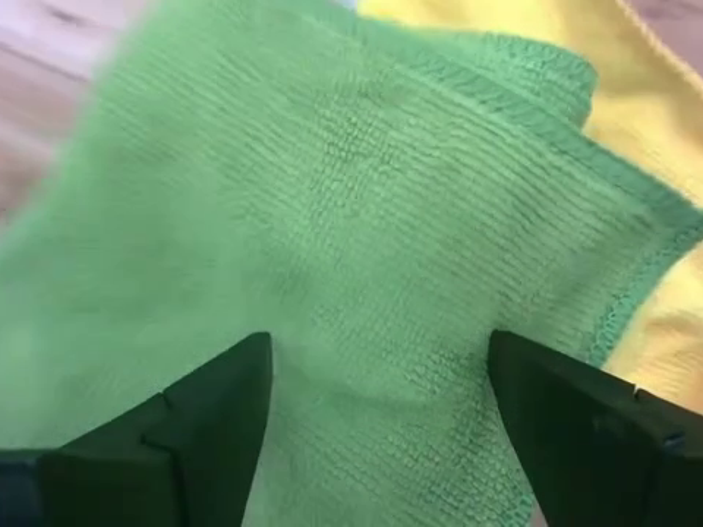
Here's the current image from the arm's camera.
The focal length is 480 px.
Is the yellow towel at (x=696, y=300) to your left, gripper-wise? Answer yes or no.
No
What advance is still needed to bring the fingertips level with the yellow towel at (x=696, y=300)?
0.4 inches
